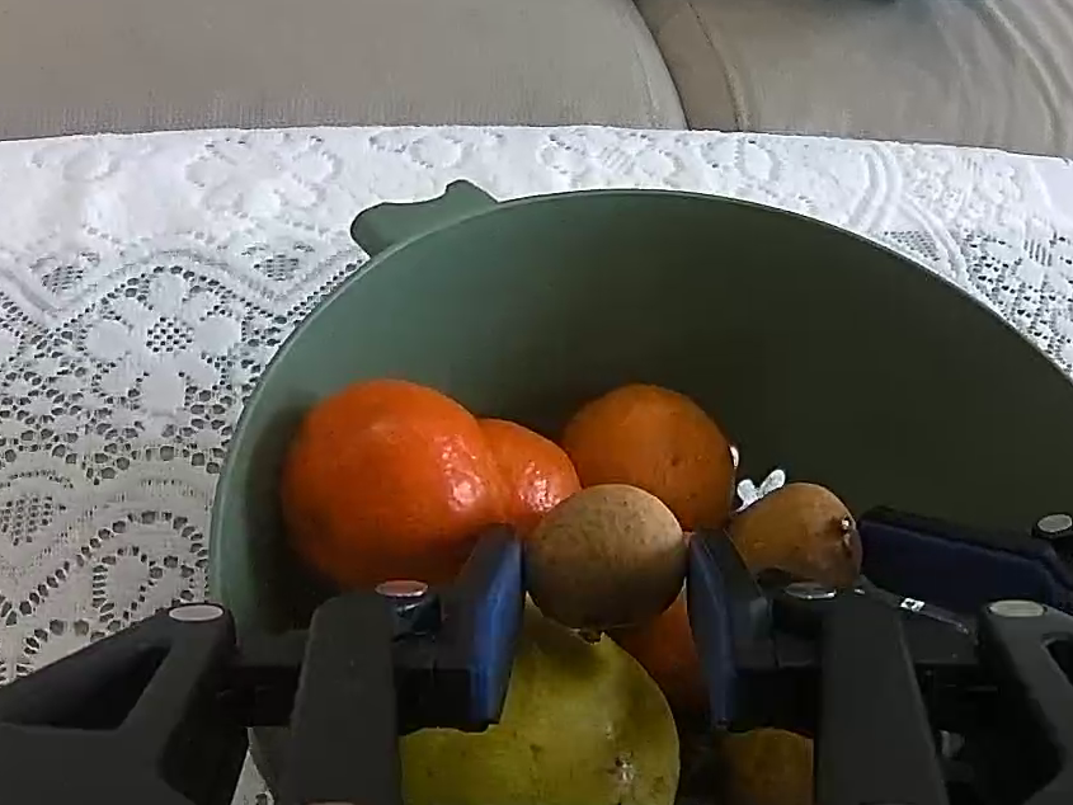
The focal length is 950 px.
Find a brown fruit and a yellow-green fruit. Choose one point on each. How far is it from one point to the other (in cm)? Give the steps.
Brown fruit: at (607, 559), depth ≈ 14.5 cm
Yellow-green fruit: at (586, 737), depth ≈ 15.1 cm
Difference across the image ≈ 3.4 cm
Depth difference = 15.1 - 14.5 = 0.6 cm
Straight-line distance = sqrt(difference across the image^2 + depth difference^2) = sqrt(3.4^2 + 0.6^2) = 3.5 cm
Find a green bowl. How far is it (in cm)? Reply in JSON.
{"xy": [847, 370], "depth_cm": 24.9}
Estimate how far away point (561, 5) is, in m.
0.50
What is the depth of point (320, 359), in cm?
17.9
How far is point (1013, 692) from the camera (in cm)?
8.0
